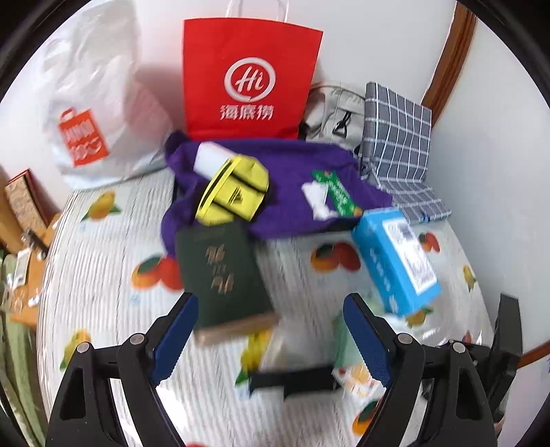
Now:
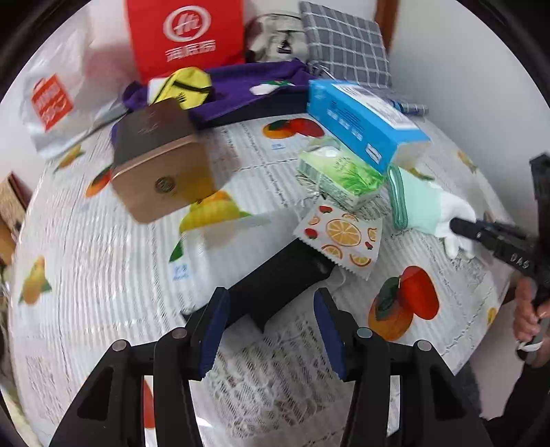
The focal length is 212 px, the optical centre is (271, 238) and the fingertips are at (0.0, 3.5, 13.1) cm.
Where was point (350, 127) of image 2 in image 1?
[383, 276]
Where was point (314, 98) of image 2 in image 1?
[362, 231]
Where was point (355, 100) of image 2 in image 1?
[396, 252]
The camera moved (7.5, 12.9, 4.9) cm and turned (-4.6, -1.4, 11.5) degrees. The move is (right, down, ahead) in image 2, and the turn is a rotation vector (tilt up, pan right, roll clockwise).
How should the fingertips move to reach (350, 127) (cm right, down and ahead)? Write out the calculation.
Same point in image 1: (383, 276)
Lens distortion: too large to triangulate
Depth ≈ 21.2 cm
Right of the camera ≈ 9.3 cm
Down from the camera ≈ -13.1 cm
Offset = (right, down, depth) - fingertips = (9.3, -13.1, 21.2) - (0.0, 3.5, 13.1) = (9.3, -16.6, 8.1) cm
Between the fingers? no
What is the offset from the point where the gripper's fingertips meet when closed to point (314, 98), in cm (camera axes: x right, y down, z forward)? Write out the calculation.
Same point in image 1: (362, 231)
Lens distortion: too large to triangulate
Depth ≈ 24.0 cm
Right of the camera ≈ 5.8 cm
Down from the camera ≈ -19.3 cm
Offset = (right, down, depth) - fingertips = (5.8, -19.3, 24.0) - (0.0, 3.5, 13.1) = (5.8, -22.8, 10.9) cm
Between the fingers? no
